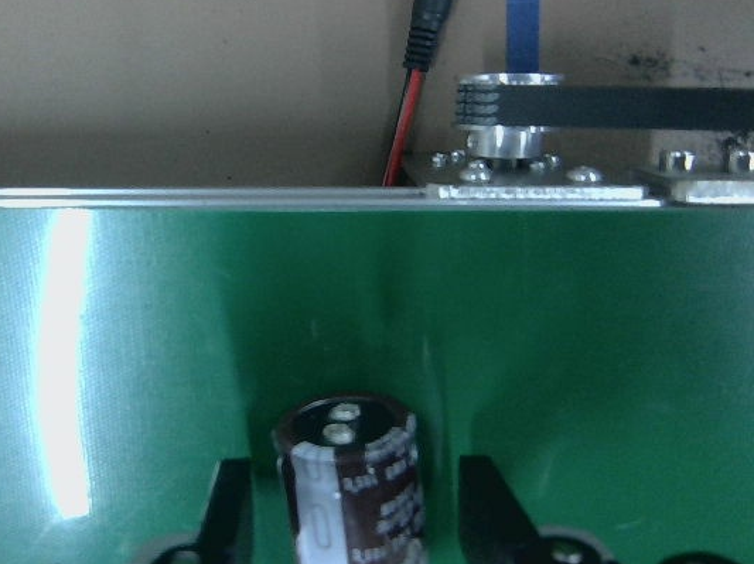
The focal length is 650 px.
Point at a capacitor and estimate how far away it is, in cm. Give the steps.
Location: (347, 448)
Opposite edges: (289, 501), (420, 489)
Size in the image = √((420 - 289)² + (501 - 489)²) = 132 px
True size ≈ 2.8 cm
Depth = focal length × true size / size in the image = 650 × 2.8 / 132 = 13.8 cm
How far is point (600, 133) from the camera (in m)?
0.20
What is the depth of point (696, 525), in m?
0.16
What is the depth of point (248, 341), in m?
0.15
